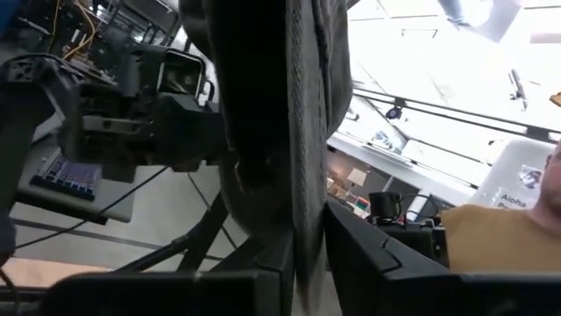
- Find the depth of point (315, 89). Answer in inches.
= 3.6
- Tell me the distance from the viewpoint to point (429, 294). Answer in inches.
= 1.7
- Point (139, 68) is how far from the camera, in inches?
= 11.2
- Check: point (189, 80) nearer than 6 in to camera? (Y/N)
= N.
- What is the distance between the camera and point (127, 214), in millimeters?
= 874
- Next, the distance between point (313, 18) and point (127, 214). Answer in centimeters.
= 94.8
